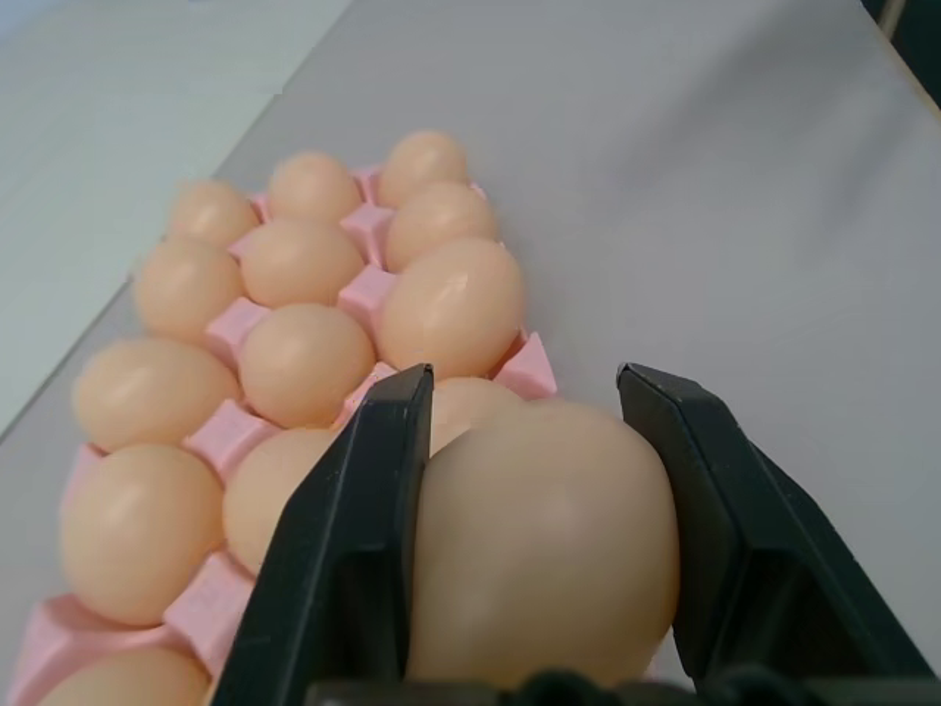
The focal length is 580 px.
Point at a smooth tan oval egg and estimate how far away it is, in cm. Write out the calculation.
Location: (141, 518)
Edge pixels: (80, 485), (194, 571)
Size in pixels = sqrt((194 - 80)**2 + (571 - 485)**2) = 143 px
Real size ~ 3.4 cm
Distance from the camera = focal length * real size / size in pixels = 580 * 3.4 / 143 = 13.8 cm
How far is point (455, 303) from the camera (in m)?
0.16
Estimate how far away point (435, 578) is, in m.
0.07
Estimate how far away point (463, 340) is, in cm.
15.8
